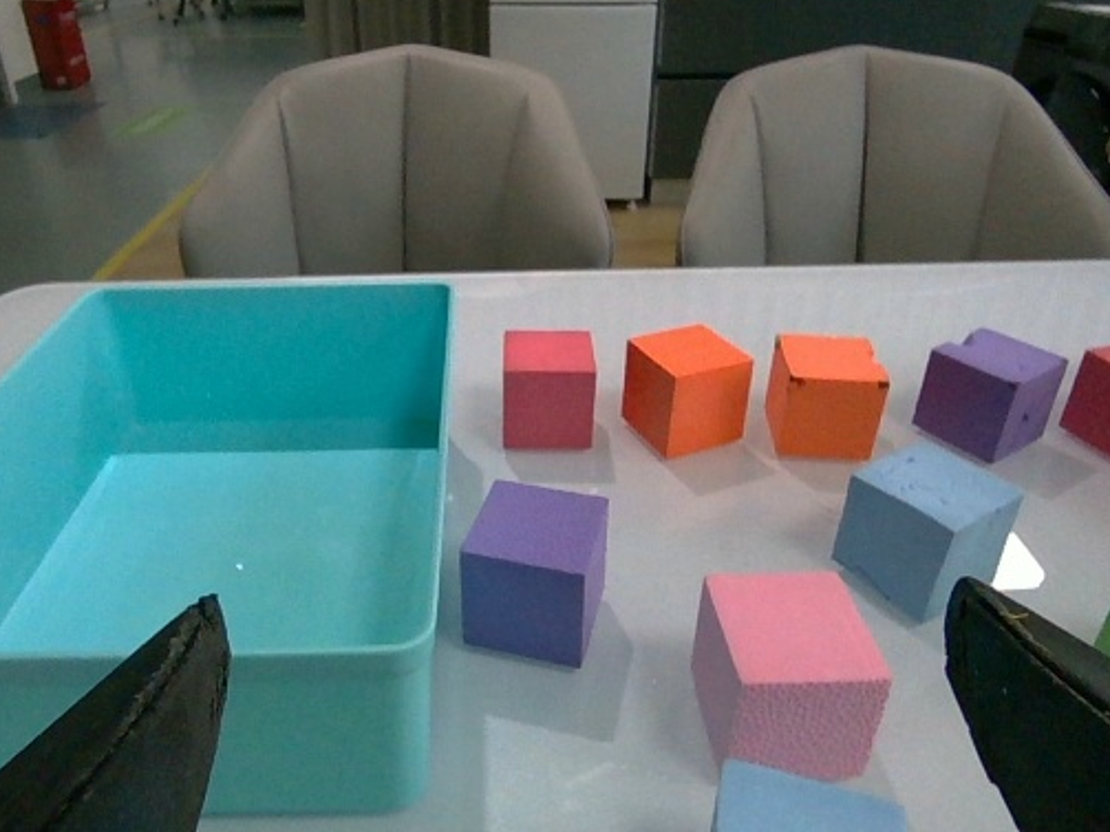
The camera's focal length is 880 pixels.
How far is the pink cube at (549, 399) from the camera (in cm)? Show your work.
True span ~ 7.7 cm
Endpoints: (549, 332), (549, 449)
Span in pixels = 449 - 332 = 117 px
Depth = focal length * true span / span in pixels = 880 * 7.7 / 117 = 57.9 cm
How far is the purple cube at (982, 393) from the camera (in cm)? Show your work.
True span ~ 8.3 cm
Endpoints: (926, 373), (1048, 417)
Span in pixels = sqrt((1048 - 926)**2 + (417 - 373)**2) = 130 px
Depth = focal length * true span / span in pixels = 880 * 8.3 / 130 = 56.2 cm
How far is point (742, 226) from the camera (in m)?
0.987
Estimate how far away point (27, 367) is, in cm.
48.3
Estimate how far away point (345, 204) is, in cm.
101.3
